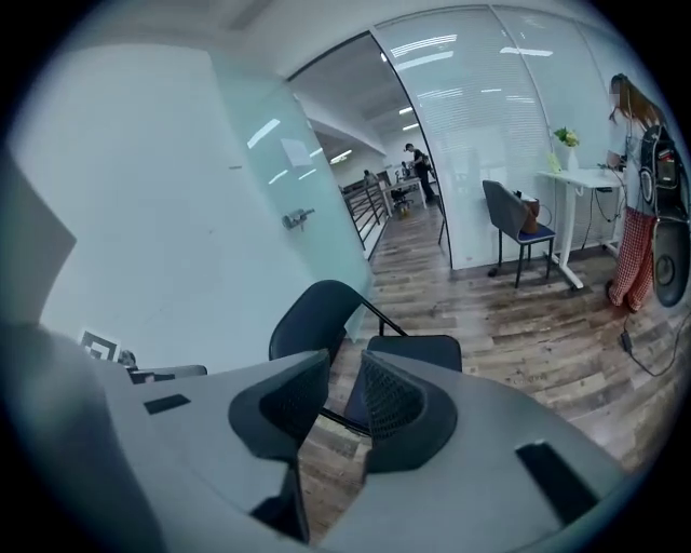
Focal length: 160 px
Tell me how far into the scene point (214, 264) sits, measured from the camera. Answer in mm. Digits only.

596

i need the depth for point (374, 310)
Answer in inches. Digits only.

27.5

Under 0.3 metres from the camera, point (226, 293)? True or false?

false

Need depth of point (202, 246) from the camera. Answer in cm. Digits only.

55.4

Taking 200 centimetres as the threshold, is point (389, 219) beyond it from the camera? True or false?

true

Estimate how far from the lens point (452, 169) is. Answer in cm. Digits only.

104.2

